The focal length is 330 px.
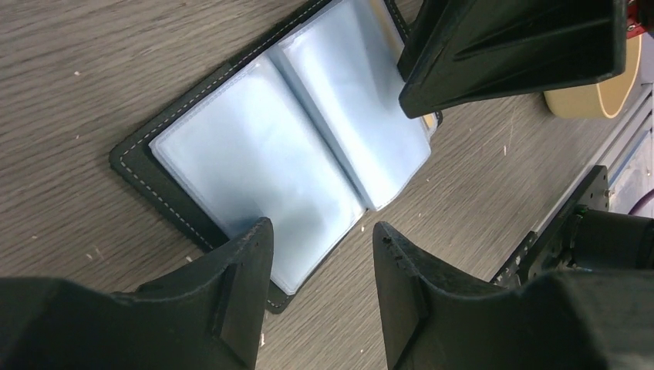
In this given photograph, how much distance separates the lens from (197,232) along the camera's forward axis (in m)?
0.13

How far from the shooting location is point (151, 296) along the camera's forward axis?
0.06 meters

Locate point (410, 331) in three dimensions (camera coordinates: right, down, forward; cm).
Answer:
(2.1, 3.5, 8.1)

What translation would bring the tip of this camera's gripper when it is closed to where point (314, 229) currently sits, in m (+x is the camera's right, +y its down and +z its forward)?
(-0.004, 0.002, 0.011)

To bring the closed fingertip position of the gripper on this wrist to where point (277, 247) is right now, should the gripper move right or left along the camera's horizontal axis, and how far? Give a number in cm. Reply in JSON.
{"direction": "left", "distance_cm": 2.0}

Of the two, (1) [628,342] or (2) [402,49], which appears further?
(2) [402,49]

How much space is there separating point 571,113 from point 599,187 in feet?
0.50

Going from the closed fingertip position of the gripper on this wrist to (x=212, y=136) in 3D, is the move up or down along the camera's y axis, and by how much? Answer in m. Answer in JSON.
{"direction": "up", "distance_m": 0.038}

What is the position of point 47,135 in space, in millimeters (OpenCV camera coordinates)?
(-91, -17, 108)

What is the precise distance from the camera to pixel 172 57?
0.412ft

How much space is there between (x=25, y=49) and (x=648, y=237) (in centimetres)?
43.9

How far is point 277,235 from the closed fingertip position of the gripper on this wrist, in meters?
0.02

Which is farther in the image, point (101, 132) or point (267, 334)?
point (267, 334)

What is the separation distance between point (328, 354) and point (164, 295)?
0.482 ft

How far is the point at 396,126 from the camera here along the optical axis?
174 mm

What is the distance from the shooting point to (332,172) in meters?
0.16

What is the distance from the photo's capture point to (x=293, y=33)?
137 millimetres

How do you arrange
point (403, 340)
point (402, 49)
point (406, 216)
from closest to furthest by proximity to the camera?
point (403, 340) → point (402, 49) → point (406, 216)

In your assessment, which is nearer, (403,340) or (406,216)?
(403,340)

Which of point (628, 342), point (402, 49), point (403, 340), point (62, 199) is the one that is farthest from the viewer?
point (402, 49)

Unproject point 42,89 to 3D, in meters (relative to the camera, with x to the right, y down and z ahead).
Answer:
(-0.091, -0.031, 0.105)

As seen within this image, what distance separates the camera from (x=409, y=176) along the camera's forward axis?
0.602ft

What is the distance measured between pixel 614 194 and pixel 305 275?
468 millimetres

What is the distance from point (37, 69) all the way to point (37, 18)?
15mm

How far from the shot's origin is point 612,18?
0.10 m

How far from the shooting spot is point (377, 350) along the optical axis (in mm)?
211

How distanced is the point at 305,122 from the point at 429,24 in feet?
0.24
